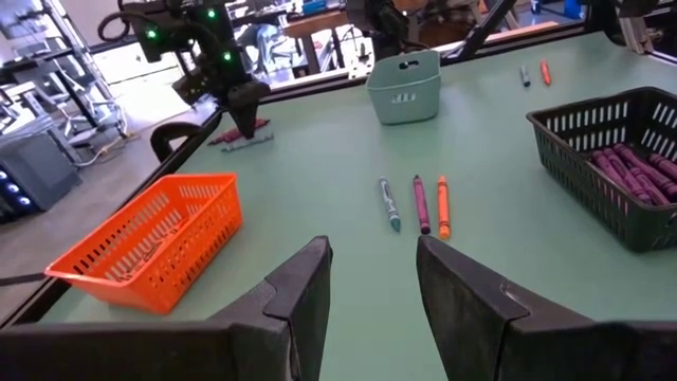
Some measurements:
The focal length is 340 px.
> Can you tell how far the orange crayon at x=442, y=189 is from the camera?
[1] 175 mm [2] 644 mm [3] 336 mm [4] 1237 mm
[3] 336 mm
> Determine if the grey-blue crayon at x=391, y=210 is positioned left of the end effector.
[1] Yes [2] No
[2] No
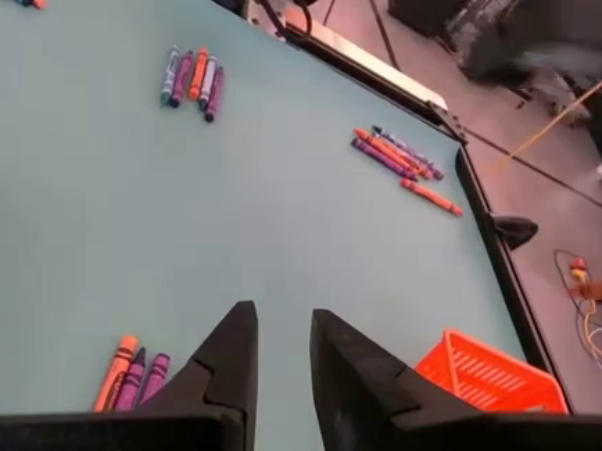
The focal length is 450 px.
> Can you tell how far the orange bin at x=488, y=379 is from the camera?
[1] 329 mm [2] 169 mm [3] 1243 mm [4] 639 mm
[1] 329 mm
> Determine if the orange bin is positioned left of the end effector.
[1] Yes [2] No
[2] No
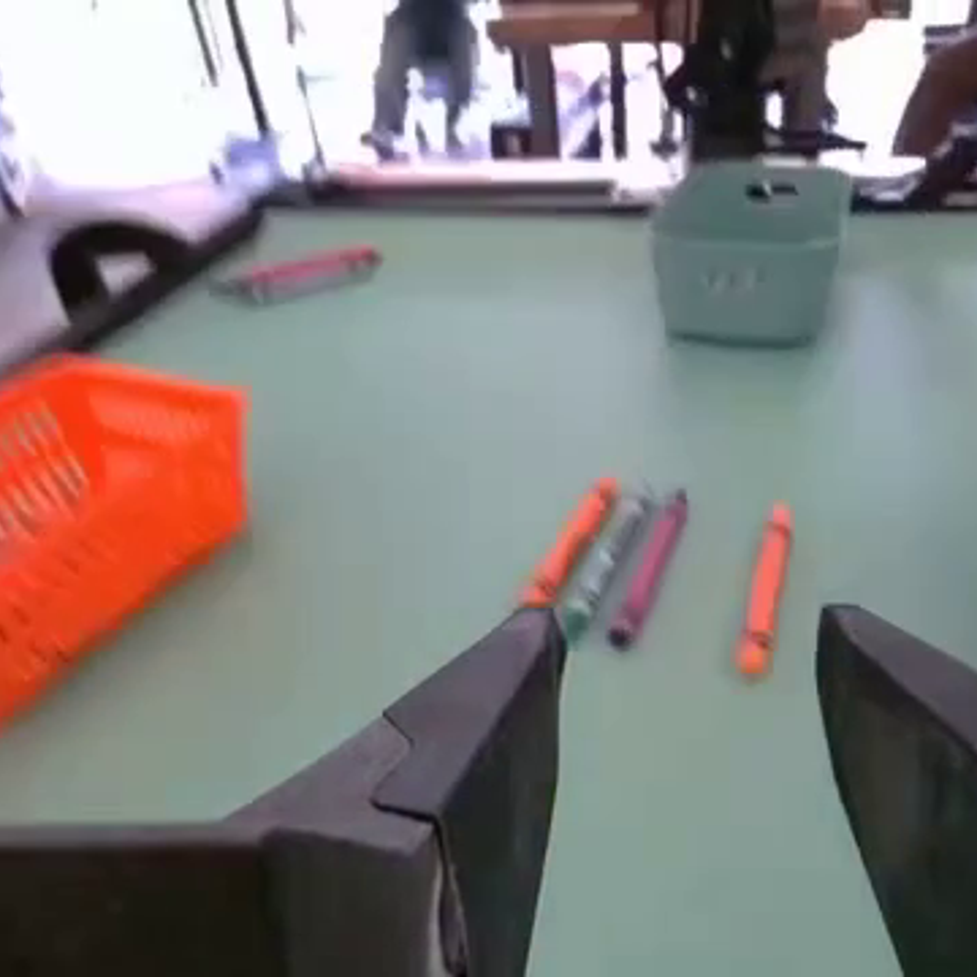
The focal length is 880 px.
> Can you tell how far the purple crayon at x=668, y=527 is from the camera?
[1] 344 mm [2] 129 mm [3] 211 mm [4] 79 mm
[1] 344 mm
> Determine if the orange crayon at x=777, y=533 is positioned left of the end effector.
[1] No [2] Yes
[1] No
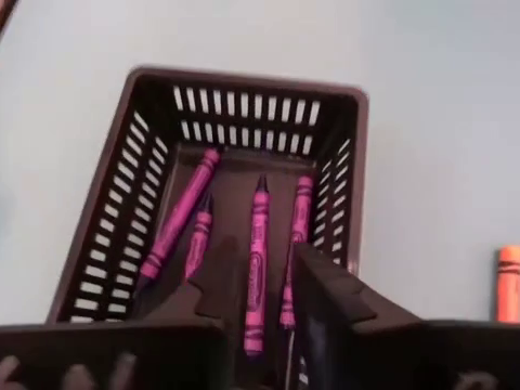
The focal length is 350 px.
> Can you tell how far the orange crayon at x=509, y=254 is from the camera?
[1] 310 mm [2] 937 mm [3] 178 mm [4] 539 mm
[3] 178 mm
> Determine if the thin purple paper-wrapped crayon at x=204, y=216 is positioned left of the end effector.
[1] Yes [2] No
[1] Yes
